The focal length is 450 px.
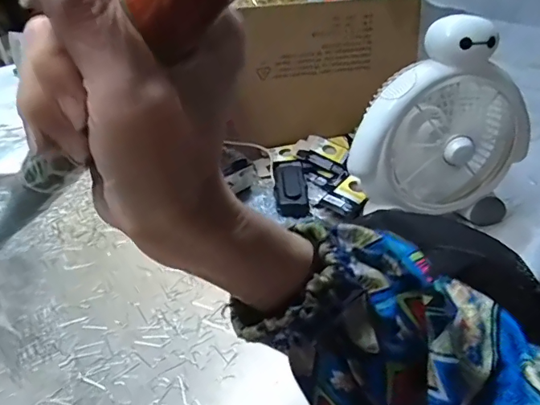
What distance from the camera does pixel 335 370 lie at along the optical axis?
0.22 metres

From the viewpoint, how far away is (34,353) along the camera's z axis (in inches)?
19.50

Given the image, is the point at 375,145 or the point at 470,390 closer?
the point at 470,390

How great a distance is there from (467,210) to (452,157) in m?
0.11

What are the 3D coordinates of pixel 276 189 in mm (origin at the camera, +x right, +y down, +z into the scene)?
(10, -21, 726)

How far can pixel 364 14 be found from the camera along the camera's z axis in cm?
73.1

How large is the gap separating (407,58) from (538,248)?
40.3cm

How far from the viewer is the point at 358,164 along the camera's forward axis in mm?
638

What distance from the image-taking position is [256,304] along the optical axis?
214 millimetres

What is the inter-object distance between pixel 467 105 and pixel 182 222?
0.61m

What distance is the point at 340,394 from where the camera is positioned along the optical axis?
0.755 ft

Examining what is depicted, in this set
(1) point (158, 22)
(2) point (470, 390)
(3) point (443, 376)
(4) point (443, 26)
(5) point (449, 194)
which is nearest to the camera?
(1) point (158, 22)

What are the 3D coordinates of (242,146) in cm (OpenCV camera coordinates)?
(-4.8, -9.7, 78.4)

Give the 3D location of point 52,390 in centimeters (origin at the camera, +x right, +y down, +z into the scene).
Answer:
(-22.2, 19.1, 46.2)

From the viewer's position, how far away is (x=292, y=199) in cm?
70.0

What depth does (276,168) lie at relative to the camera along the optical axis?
0.76 m

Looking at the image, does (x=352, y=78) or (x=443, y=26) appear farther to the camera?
(x=352, y=78)

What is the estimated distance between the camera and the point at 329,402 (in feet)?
0.78

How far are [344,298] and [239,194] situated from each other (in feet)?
1.78

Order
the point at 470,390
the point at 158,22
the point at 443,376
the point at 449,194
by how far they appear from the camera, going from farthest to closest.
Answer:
the point at 449,194 → the point at 470,390 → the point at 443,376 → the point at 158,22

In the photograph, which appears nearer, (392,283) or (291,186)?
(392,283)

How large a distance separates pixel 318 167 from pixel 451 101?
8.87 inches

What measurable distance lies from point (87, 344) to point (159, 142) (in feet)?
1.43
